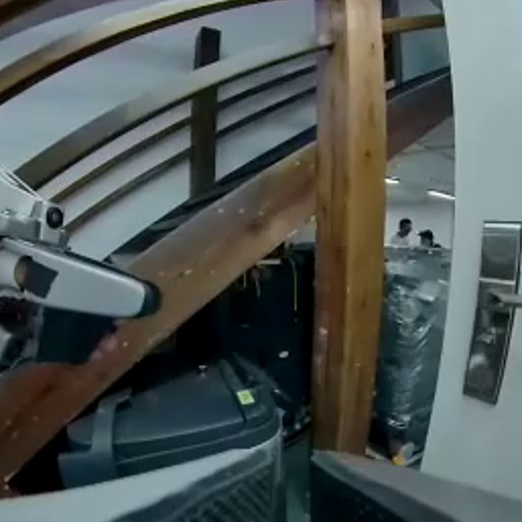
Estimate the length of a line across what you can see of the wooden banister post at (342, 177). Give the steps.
True span: about 18.6 cm
Edge pixels: (318, 177), (383, 177)
Apparent span = 383 - 318 = 65 px
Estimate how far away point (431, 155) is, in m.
3.573
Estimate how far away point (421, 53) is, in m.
2.682
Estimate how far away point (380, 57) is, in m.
0.761
